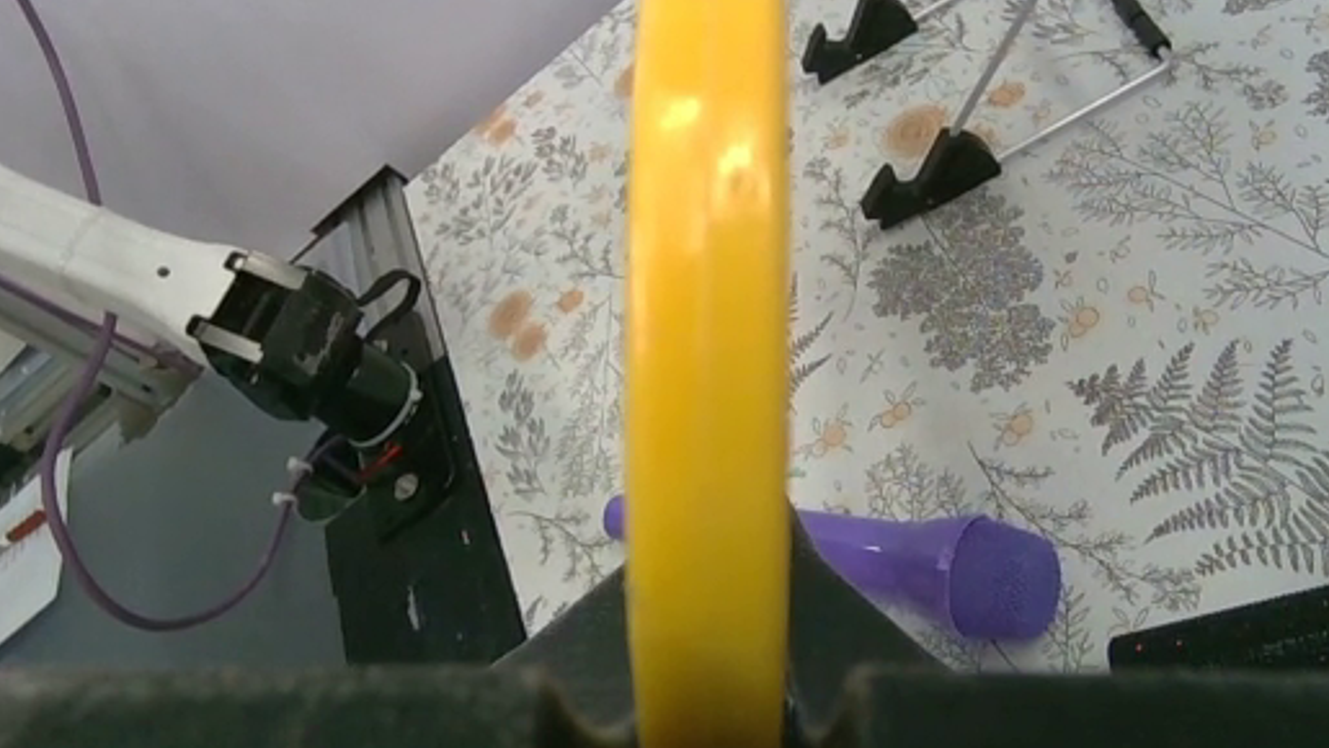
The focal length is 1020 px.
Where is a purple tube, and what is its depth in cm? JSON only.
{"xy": [976, 573], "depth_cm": 38.0}
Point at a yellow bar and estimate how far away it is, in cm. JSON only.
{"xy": [705, 346], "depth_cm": 6.2}
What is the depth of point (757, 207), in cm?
6.3
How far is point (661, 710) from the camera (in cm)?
6.7
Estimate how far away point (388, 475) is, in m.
0.67
